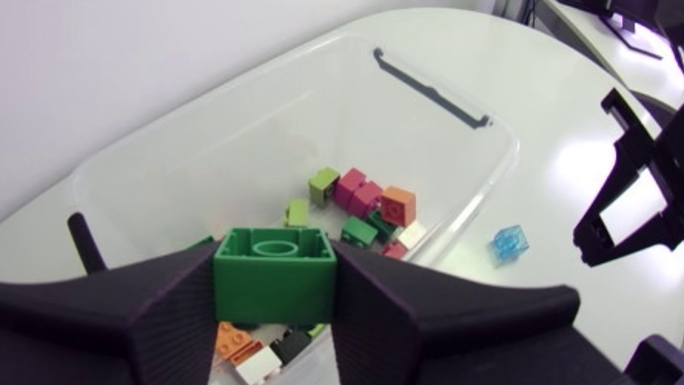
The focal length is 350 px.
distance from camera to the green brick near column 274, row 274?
Roughly 90 mm.
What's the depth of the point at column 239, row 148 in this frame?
Roughly 278 mm.
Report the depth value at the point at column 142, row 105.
Roughly 429 mm.
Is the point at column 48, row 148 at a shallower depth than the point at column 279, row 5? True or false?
True.
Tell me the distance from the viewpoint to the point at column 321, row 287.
Roughly 92 mm.
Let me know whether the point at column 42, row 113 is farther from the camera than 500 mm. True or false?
False.
